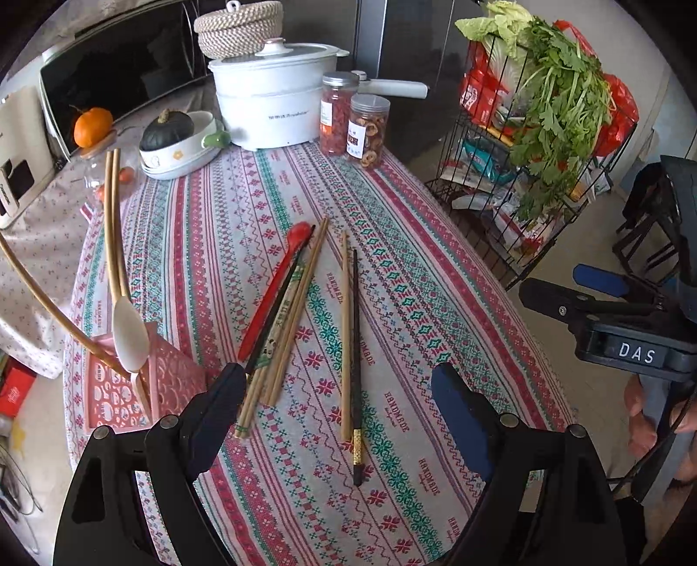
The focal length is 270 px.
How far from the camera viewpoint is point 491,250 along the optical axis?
0.49m

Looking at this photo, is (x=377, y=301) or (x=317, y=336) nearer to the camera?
(x=317, y=336)

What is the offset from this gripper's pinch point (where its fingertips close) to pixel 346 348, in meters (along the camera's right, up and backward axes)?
(0.005, -0.017, -0.119)

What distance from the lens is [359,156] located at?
389mm

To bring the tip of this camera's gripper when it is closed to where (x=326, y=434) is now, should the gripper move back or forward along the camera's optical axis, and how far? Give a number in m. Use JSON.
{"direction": "forward", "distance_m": 0.081}

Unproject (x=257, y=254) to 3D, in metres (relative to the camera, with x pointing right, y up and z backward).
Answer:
(-0.101, 0.049, -0.312)

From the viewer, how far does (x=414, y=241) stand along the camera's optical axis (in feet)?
1.09

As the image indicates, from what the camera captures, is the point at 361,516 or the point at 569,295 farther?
the point at 361,516

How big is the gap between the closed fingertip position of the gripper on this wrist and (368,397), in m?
0.12

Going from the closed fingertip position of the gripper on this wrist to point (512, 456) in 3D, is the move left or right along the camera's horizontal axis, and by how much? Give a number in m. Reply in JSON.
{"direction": "right", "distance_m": 0.049}

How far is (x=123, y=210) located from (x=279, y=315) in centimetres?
37.7

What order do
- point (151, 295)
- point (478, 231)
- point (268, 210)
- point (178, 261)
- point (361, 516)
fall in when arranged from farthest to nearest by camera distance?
point (478, 231)
point (268, 210)
point (178, 261)
point (151, 295)
point (361, 516)

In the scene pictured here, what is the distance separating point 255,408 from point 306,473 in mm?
76

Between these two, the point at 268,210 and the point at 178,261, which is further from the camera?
the point at 268,210

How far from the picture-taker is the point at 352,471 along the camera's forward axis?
19.5 cm

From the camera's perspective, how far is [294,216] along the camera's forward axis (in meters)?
0.35

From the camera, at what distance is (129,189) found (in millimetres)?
375

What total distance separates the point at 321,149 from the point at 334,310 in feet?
1.06

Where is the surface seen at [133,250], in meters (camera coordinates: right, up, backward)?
(-0.303, 0.064, -0.302)

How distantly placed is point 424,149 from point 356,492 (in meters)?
1.23

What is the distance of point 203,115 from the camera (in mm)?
379

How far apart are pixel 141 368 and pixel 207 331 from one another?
0.11 metres

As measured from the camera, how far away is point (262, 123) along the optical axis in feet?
1.21

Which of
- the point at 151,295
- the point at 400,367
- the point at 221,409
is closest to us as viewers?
the point at 221,409

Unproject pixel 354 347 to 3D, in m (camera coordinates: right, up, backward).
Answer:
(0.013, -0.051, -0.254)

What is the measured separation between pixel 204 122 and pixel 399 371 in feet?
1.69

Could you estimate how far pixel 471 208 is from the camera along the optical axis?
0.49 metres
